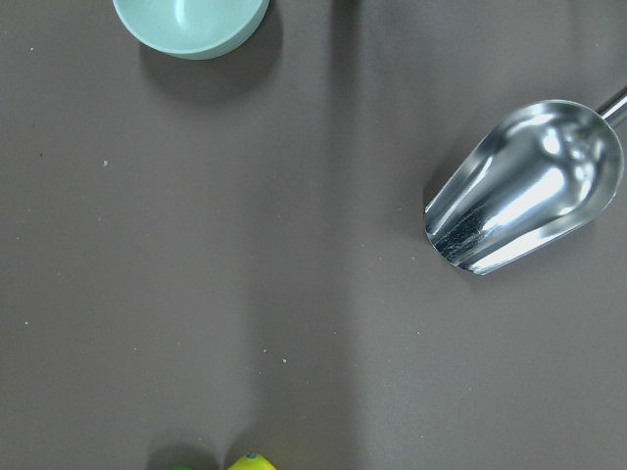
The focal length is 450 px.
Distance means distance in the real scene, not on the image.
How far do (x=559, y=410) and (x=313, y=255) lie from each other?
0.24 meters

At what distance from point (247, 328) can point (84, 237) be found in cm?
17.8

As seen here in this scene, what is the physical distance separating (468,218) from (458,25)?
16.3 cm

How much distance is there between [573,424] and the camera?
14.30 inches

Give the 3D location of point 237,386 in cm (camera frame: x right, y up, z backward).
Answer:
(-6.9, -13.7, -40.5)

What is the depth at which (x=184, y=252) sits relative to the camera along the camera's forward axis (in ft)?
1.35

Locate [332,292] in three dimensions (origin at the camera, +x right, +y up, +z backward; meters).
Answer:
(0.015, -0.051, -0.393)

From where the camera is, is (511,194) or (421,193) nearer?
(511,194)

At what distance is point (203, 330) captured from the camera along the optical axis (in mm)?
410

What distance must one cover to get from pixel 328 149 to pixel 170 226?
0.525 feet

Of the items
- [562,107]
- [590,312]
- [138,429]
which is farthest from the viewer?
[138,429]

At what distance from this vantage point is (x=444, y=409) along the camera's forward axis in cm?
37.8

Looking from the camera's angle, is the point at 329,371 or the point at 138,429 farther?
the point at 138,429

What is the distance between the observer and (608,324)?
360 mm

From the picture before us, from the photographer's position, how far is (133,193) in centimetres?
42.1

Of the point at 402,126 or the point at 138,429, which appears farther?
the point at 138,429

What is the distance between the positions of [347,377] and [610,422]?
212 millimetres

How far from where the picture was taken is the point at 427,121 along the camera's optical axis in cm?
38.2

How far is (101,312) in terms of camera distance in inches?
16.72

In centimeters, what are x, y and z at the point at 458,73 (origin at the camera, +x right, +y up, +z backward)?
(12.0, 13.3, -37.8)

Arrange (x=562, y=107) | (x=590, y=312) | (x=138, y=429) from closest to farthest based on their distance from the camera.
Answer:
(x=562, y=107) → (x=590, y=312) → (x=138, y=429)

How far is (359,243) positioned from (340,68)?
153 mm

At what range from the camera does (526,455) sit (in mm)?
368
